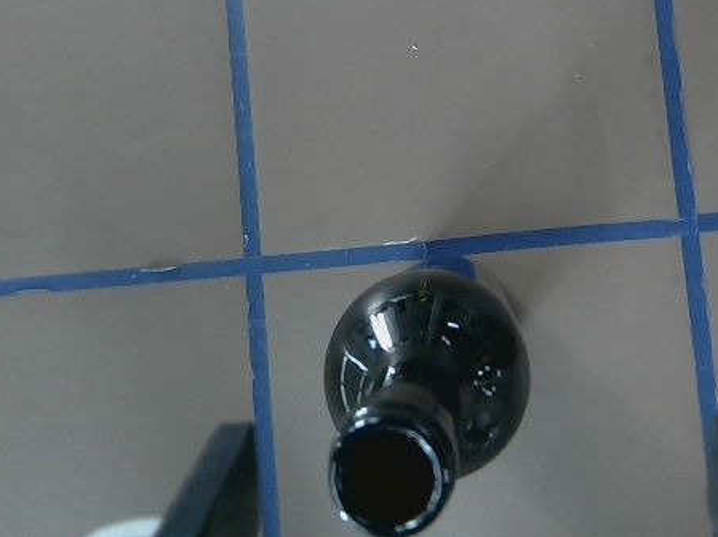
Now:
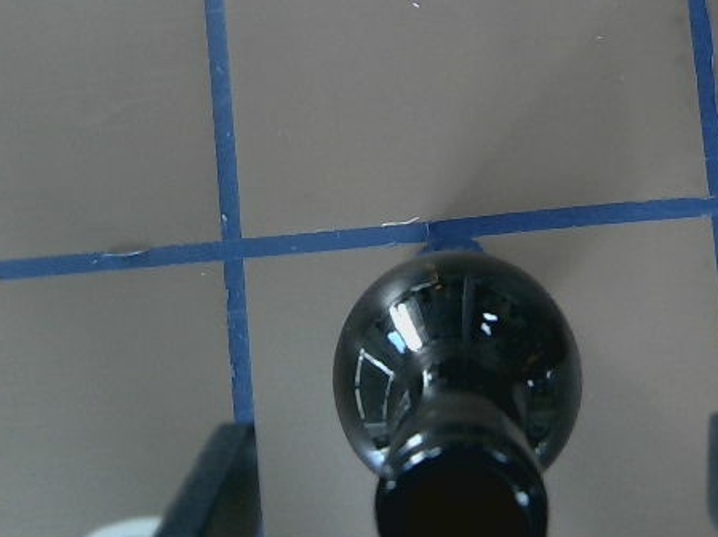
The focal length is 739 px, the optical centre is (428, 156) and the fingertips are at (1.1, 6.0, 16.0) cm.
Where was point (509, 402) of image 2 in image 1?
[453, 396]
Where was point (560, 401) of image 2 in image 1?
[509, 398]
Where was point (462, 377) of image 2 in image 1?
[418, 374]
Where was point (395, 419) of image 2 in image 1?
[361, 404]
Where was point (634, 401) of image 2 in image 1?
[610, 404]
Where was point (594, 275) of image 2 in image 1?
[573, 289]
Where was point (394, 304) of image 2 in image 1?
[374, 313]
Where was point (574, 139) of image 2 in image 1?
[556, 167]
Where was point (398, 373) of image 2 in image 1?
[370, 369]
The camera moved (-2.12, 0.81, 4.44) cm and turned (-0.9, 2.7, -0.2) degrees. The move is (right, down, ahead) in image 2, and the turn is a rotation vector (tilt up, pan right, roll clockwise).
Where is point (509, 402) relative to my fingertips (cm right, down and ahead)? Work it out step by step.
Match in image 1: (453, 396)
Lens distortion: small
With the camera's turn undone = (453, 396) rotated by (0.9, -2.7, 0.2) degrees = (417, 383)
Parallax in x = 417 - 509 = -92 px
Pixels from centre = 417 - 428 = -11 px
Depth = (focal length * move right - pixels from centre * move ahead) / parallax = (739 * (-2.12) - (-11) * 4.44) / (-92) = (-1566.68 - (-48.84)) / (-92) = -1517.84 / (-92) = 16.5 cm
Right of the camera = (x - centre x) * depth / focal length = (509 - 428) * 16.5 / 739 = 1.8 cm
Down from the camera = (y - centre y) * depth / focal length = (402 - 156) * 16.5 / 739 = 5.5 cm
From the fingertips = (right, down, depth) - fingertips = (1.8, 5.5, 16.5) - (1.1, 6.0, 16.0) = (0.7, -0.5, 0.5) cm
Between the fingers? maybe
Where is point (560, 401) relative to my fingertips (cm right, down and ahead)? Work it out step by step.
Match in image 1: (509, 398)
Lens distortion: small
With the camera's turn undone = (509, 398) rotated by (0.9, -2.7, 0.2) degrees = (473, 384)
Parallax in x = 473 - 560 = -87 px
Pixels from centre = 473 - 428 = 45 px
Depth = (focal length * move right - pixels from centre * move ahead) / parallax = (739 * (-2.12) - 45 * 4.44) / (-87) = (-1566.68 - 199.8) / (-87) = -1766.48 / (-87) = 20.3 cm
Right of the camera = (x - centre x) * depth / focal length = (560 - 428) * 20.3 / 739 = 3.6 cm
Down from the camera = (y - centre y) * depth / focal length = (401 - 156) * 20.3 / 739 = 6.7 cm
From the fingertips = (right, down, depth) - fingertips = (3.6, 6.7, 20.3) - (1.1, 6.0, 16.0) = (2.5, 0.7, 4.3) cm
Between the fingers? no
